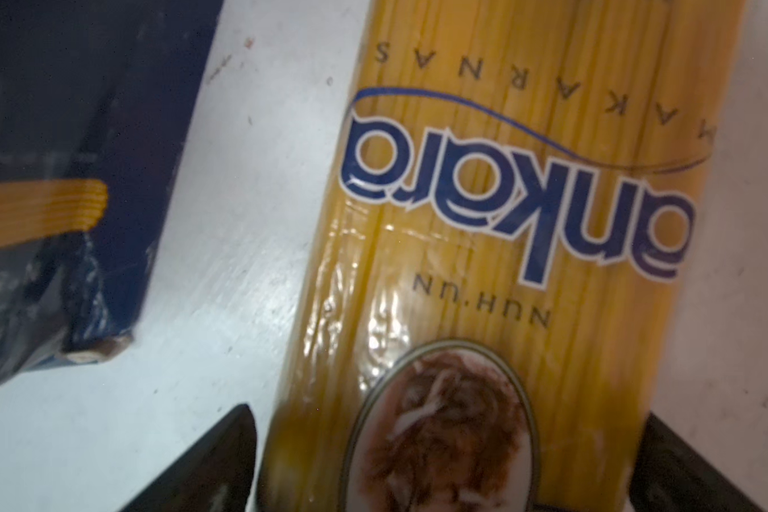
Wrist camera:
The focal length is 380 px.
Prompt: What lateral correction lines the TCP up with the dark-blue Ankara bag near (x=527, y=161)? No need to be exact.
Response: 2 cm right

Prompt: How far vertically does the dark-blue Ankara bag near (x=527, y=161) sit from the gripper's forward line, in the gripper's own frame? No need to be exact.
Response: 6 cm up

